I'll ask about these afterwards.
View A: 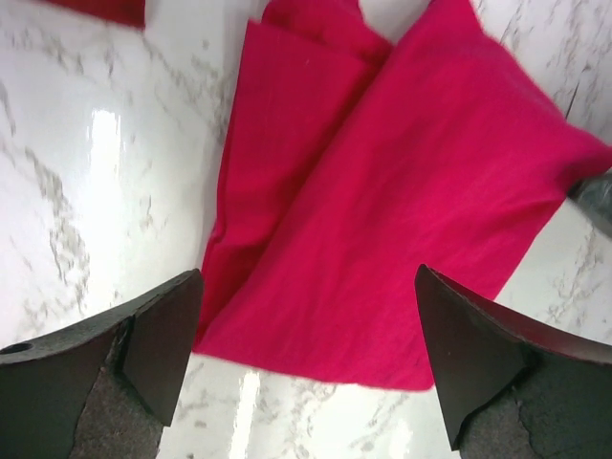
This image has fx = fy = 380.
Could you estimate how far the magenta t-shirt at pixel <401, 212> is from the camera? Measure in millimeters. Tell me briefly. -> Somewhere near 227mm.
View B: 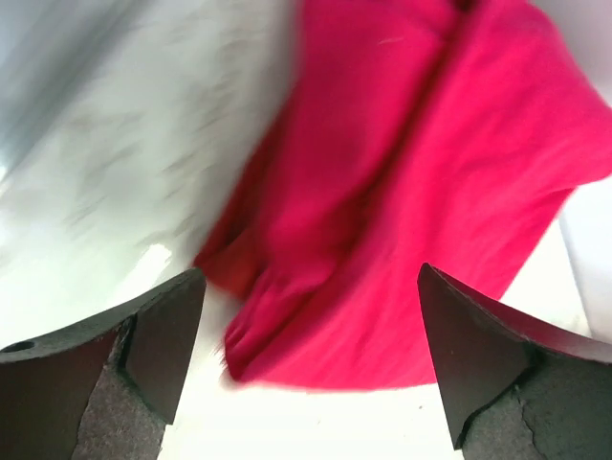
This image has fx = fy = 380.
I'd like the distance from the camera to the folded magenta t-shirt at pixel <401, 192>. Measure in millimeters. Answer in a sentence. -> I'd estimate 191mm.
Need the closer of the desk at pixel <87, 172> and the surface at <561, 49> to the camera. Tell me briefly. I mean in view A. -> Going with the desk at pixel <87, 172>.
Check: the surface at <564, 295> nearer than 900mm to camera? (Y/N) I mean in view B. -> Y
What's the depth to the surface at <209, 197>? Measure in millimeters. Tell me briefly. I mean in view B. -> Somewhere near 180mm.
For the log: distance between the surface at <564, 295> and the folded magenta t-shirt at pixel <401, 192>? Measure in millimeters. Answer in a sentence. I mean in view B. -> They're about 494mm apart.
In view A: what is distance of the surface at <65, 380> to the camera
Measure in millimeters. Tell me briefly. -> Around 67mm.
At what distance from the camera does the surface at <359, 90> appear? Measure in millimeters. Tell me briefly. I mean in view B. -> About 175mm from the camera.
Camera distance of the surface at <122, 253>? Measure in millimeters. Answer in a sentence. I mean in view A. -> It's roughly 217mm from the lens.
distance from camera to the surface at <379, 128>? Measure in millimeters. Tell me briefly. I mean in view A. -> Depth: 207mm.
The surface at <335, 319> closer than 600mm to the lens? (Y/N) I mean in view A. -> Y
